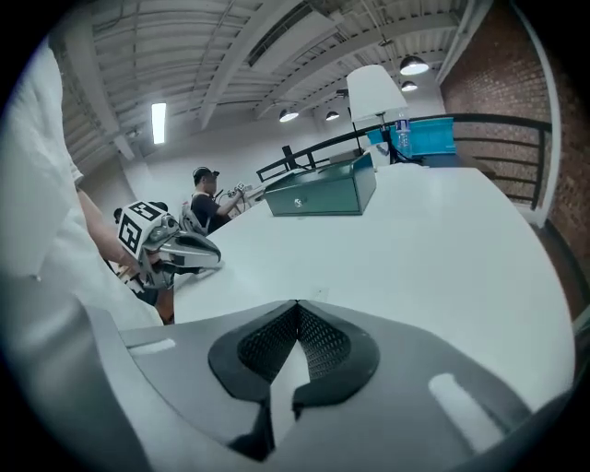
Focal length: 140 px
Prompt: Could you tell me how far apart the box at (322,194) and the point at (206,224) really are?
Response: about 156.7 cm

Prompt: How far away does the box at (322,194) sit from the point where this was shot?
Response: about 26.5 cm

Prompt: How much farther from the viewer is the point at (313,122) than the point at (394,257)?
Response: about 434.4 cm

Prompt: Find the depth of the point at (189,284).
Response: about 26.6 cm

